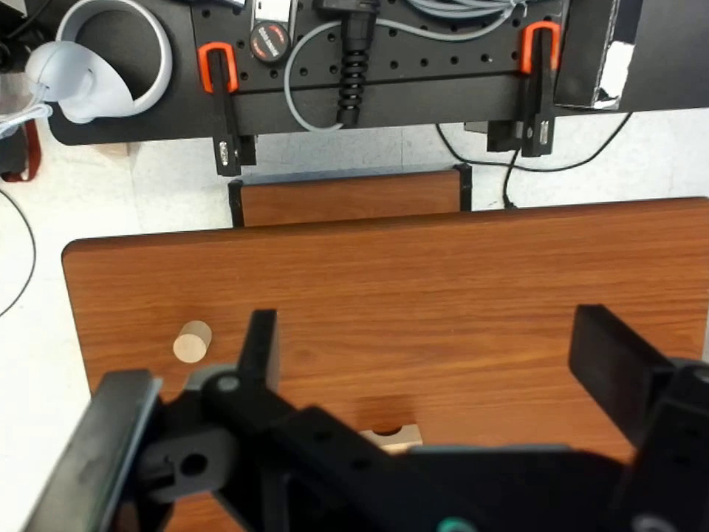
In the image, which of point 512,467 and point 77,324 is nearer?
point 512,467

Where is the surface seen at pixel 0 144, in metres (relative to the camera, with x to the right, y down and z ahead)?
(-0.708, -0.243, 1.061)

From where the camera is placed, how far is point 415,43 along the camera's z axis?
429 mm

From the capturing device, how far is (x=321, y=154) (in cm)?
115.0

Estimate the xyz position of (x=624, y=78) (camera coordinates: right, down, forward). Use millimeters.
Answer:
(217, -151, 444)

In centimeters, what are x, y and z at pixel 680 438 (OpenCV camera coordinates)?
(5.5, 2.9, 9.4)

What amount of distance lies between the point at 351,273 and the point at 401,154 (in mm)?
724

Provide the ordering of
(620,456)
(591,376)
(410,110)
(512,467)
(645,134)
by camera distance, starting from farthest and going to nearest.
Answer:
(645,134)
(620,456)
(410,110)
(591,376)
(512,467)

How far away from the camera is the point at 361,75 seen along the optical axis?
16.71 inches

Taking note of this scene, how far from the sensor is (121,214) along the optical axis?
1.186 meters

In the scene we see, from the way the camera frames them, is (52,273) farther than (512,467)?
Yes

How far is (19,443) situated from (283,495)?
154.8 centimetres

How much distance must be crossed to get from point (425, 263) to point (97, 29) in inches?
12.89

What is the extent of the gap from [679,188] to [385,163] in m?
0.629

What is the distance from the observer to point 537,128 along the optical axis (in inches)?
16.94

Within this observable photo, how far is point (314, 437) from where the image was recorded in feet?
0.295

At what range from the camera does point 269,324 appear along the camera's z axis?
0.454 feet

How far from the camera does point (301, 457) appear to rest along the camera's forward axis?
0.280 ft

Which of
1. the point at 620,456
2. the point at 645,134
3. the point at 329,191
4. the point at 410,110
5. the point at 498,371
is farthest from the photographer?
the point at 645,134

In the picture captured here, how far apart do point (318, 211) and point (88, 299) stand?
2.012ft

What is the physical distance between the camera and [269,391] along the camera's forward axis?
0.111 metres

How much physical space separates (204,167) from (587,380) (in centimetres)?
110.8

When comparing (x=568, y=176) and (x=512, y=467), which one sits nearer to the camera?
(x=512, y=467)
